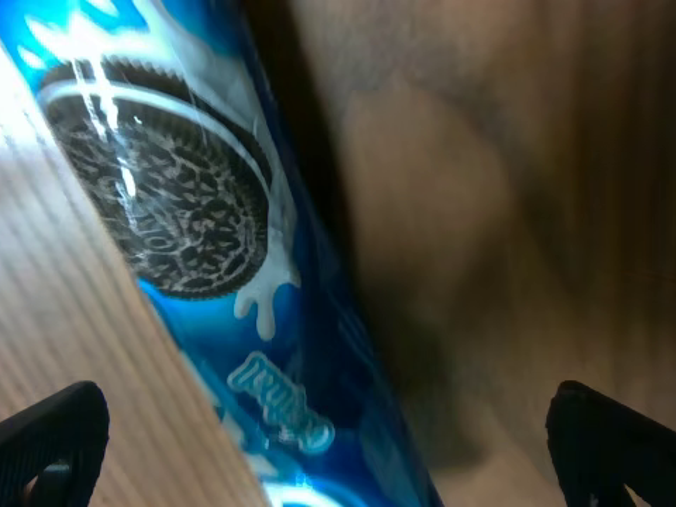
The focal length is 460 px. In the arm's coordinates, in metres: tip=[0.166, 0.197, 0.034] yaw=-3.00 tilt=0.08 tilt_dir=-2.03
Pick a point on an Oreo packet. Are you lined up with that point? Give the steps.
Oreo packet: pixel (141, 71)
Spot straight below the gripper: (321, 397)
Offset right in the image ~ -0.029 m
Offset up in the image ~ 0.068 m
Image right, in the arm's axes = (cos(yaw), sin(yaw)) = (cos(-3.00), sin(-3.00)) = (-0.990, -0.141)
Image up, in the arm's axes = (-sin(yaw), cos(yaw)) = (0.141, -0.990)
Move = offset right * image right + offset up * image up = -0.029 * (-0.990, -0.141) + 0.068 * (0.141, -0.990) = (0.038, -0.063) m
New position = tip + move = (0.166, 0.197) + (0.038, -0.063) = (0.204, 0.134) m
Distance to move = sqrt(0.038**2 + (-0.063)**2) = 0.074 m
Lined up (within 0.02 m)? 0.074 >= 0.02, so no
